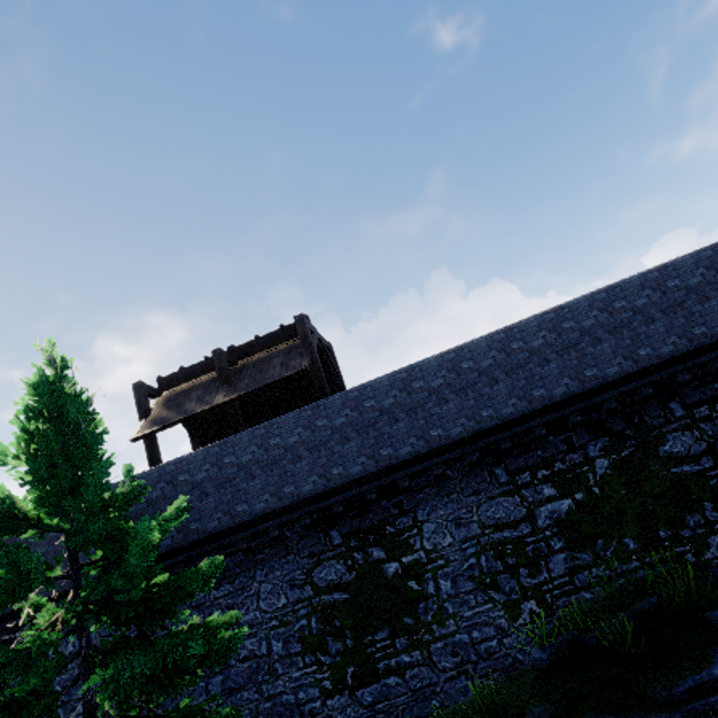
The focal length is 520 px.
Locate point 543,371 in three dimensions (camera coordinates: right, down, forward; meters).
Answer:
(5.12, 0.37, 13.79)

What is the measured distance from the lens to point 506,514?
43.8 feet

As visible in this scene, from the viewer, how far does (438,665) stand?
12.7m

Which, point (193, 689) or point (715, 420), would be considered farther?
point (193, 689)

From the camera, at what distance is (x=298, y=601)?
1414 cm

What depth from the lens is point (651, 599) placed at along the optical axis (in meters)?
8.83

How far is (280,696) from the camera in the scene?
13.5 meters

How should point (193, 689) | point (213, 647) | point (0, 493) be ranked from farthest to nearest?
1. point (193, 689)
2. point (0, 493)
3. point (213, 647)

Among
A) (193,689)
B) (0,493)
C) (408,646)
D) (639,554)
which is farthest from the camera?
(193,689)

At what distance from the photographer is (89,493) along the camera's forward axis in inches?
305

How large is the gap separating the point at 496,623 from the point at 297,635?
548 centimetres

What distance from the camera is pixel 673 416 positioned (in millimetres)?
12981

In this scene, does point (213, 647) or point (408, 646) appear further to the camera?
point (408, 646)

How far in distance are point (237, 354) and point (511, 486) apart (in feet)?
35.0

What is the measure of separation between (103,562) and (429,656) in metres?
8.56

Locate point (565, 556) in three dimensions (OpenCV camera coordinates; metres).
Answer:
(5.44, 5.19, 12.65)

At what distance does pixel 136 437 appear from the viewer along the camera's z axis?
54.2 ft

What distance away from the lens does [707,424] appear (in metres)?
12.7

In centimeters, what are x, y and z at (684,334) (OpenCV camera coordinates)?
(873, -64, 1309)

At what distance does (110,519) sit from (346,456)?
7.58 metres

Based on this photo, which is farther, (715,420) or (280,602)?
(280,602)

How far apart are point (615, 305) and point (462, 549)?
794 cm

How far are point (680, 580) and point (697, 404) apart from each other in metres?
5.94
